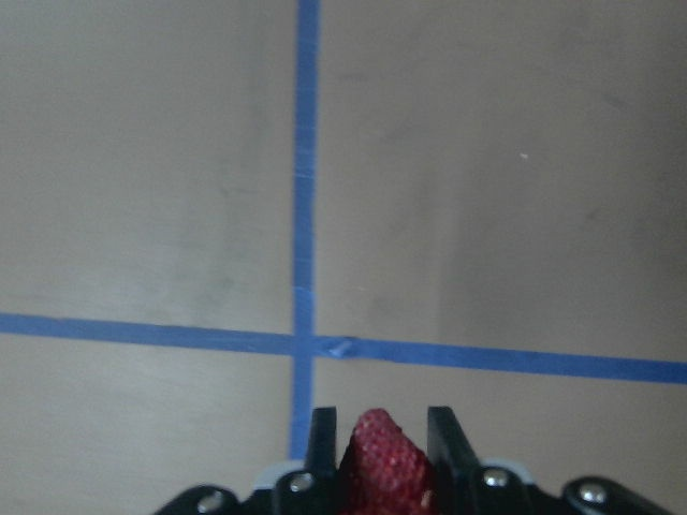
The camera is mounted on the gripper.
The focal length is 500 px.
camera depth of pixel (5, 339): 239mm
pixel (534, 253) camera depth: 216mm
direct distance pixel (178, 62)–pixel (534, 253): 177mm
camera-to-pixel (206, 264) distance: 228mm
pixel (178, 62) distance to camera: 219mm
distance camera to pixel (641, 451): 221mm
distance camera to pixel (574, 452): 224mm
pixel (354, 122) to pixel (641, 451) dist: 193mm
